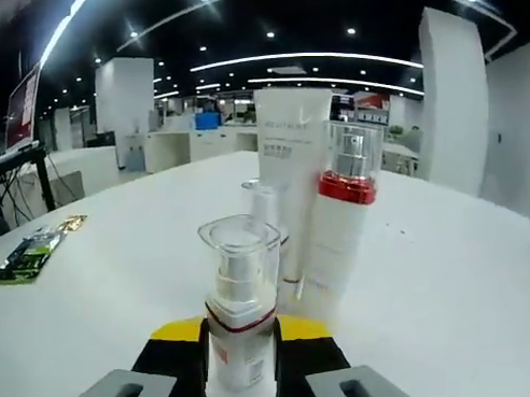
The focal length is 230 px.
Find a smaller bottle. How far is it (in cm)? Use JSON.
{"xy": [261, 197], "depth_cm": 14.7}
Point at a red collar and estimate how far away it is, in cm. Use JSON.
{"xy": [346, 188], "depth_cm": 12.3}
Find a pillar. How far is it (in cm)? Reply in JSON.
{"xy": [125, 104], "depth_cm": 379.7}
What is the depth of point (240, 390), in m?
0.128
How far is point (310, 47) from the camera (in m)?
3.603
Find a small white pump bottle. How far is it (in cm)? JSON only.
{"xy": [240, 309], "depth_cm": 9.3}
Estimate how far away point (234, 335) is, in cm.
9.5
